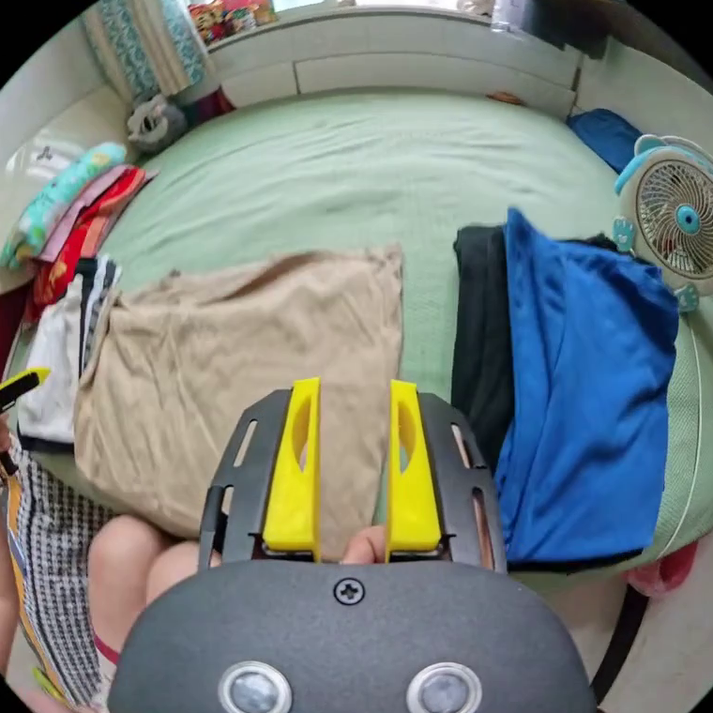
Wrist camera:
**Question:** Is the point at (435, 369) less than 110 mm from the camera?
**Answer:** No.

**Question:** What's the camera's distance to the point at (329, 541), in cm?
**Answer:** 19.7 cm.

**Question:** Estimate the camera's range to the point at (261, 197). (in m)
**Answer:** 0.419 m.

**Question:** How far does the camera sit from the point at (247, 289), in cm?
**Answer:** 32.6 cm.

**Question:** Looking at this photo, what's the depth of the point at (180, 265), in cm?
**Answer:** 37.3 cm.

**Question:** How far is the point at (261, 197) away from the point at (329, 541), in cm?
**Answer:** 52.9 cm.

